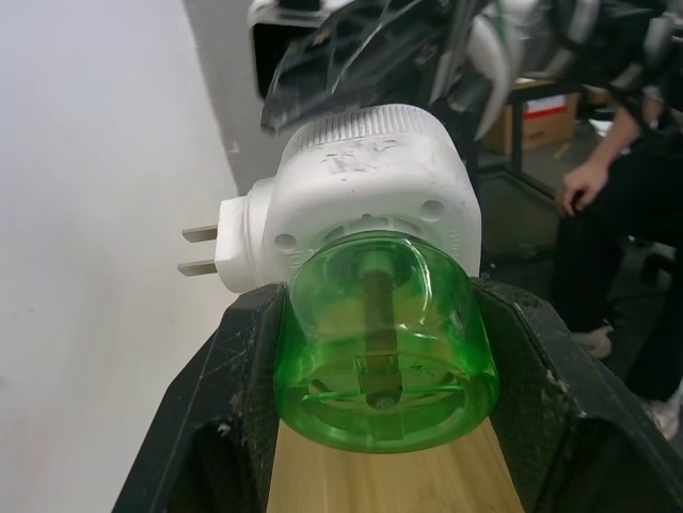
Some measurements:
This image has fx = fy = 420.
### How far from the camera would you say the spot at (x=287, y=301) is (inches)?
3.4 inches

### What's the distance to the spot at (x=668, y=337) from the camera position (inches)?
33.9 inches

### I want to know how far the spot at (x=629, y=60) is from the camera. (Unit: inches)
10.4 inches

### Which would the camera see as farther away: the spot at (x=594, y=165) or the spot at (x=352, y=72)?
The spot at (x=594, y=165)

